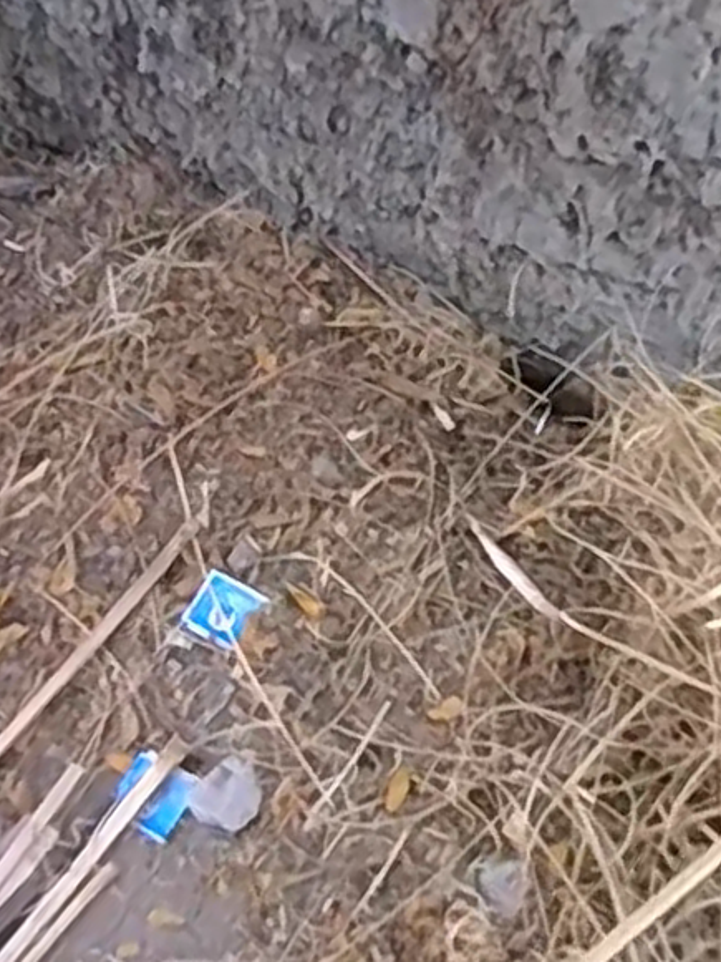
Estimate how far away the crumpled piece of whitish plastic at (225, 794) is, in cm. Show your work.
Edges: (197, 820), (252, 764)
Real span ≈ 6.5 cm
Apparent span = √((252 − 197)² + (820 − 764)²) = 78 px
Focal length ≈ 1060 px
Depth = focal length × real span / apparent span = 1060 × 6.5 / 78 = 88.3 cm
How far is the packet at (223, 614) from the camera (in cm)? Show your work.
Edges: (240, 582), (204, 640)
Real span ≈ 6.3 cm
Apparent span = √((240 − 204)² + (640 − 582)²) = 68 px
Depth = focal length × real span / apparent span = 1060 × 6.3 / 68 = 98.2 cm
